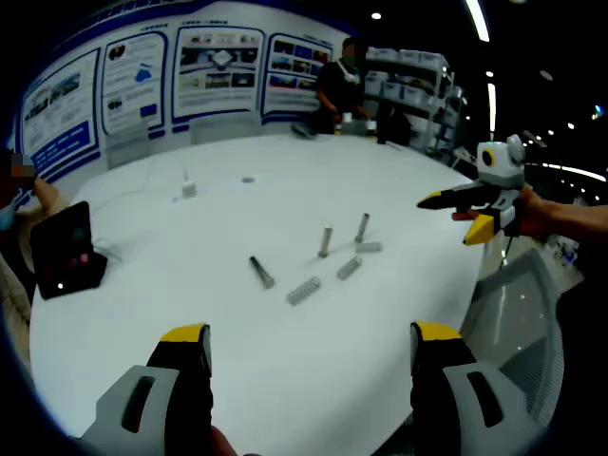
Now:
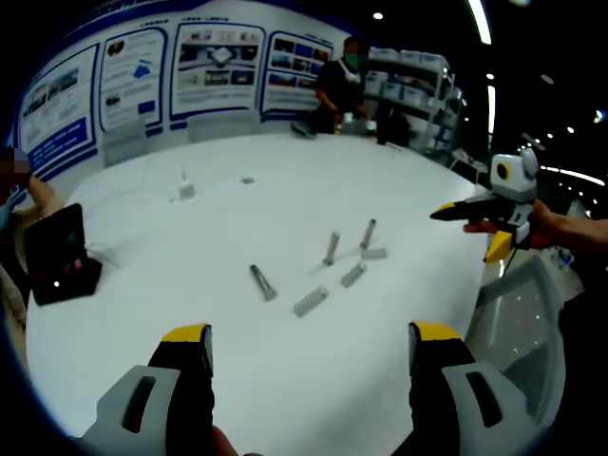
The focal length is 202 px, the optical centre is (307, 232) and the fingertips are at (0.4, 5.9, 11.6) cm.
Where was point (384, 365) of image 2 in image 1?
[384, 364]
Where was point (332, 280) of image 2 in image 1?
[327, 273]
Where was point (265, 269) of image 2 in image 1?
[264, 260]
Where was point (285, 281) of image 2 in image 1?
[283, 271]
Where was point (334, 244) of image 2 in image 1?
[328, 237]
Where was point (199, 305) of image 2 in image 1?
[200, 297]
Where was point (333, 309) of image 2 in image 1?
[329, 301]
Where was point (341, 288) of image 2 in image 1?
[337, 280]
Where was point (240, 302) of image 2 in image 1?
[239, 292]
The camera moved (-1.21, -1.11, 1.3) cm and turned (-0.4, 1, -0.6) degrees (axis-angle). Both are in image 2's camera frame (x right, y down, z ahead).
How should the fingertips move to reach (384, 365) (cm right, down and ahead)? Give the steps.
Same point in image 1: (384, 364)
Lens distortion: too large to triangulate
Estimated depth ≈ 19.0 cm
Right of the camera ≈ 9.2 cm
Down from the camera ≈ 15.8 cm
Offset = (right, down, depth) − fingertips = (9.2, 15.8, 19.0) − (0.4, 5.9, 11.6) = (8.8, 9.9, 7.4) cm
If I closed now, would that point be between the fingertips? no
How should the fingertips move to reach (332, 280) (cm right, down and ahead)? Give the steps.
Same point in image 1: (327, 273)
Lens distortion: small
Without the rotation = (327, 273) rotated by (0.4, -1, 0.6) degrees = (323, 272)
Shift in x = 323 − 332 = -9 px, too small to triangulate
Estimated depth ≈ 29.0 cm
Right of the camera ≈ 3.6 cm
Down from the camera ≈ 7.1 cm
Offset = (right, down, depth) − fingertips = (3.6, 7.1, 29.0) − (0.4, 5.9, 11.6) = (3.2, 1.2, 17.4) cm
If I closed now, would that point be between the fingertips? no
